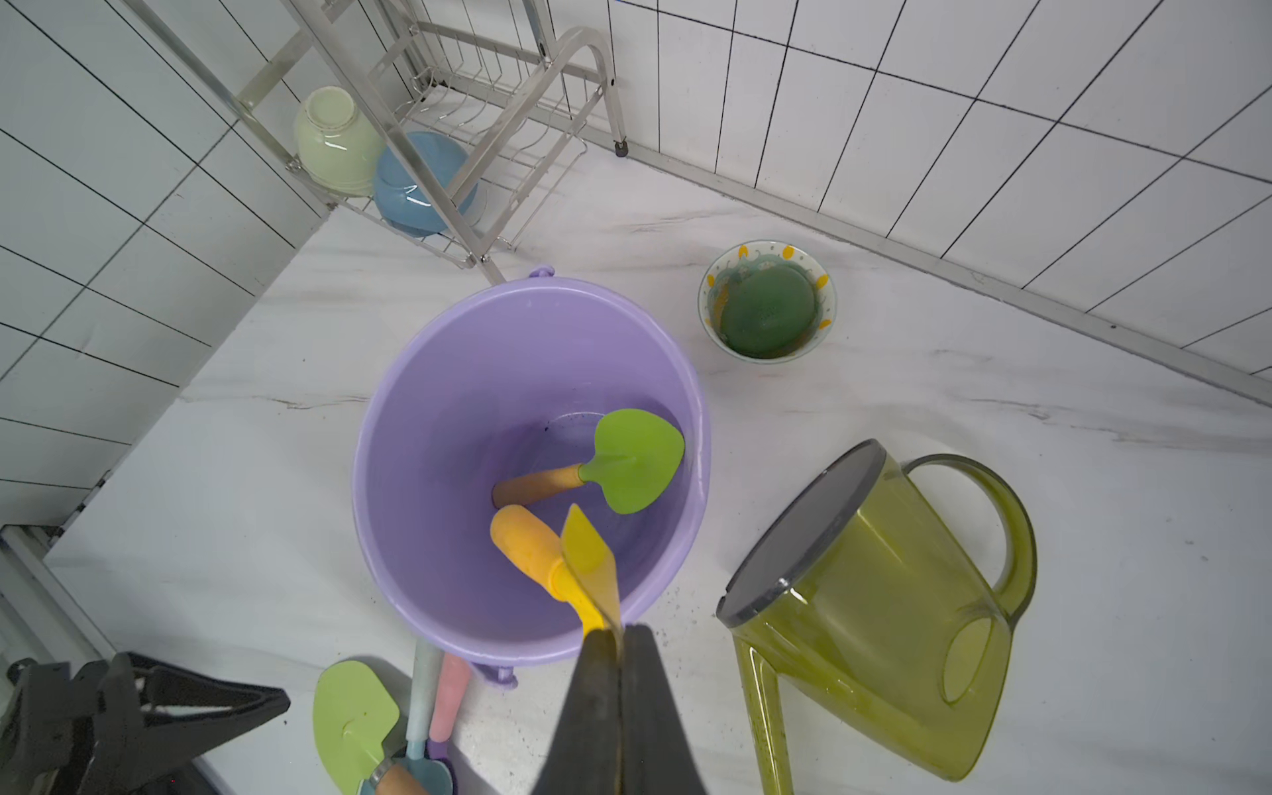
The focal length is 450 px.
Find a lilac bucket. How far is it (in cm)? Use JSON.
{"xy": [492, 399], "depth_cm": 36.2}
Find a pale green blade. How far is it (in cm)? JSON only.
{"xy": [633, 468], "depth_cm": 32.1}
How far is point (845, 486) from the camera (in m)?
0.32
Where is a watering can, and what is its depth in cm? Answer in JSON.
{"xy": [858, 608], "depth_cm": 27.8}
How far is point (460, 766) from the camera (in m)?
0.36
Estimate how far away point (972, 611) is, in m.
0.29
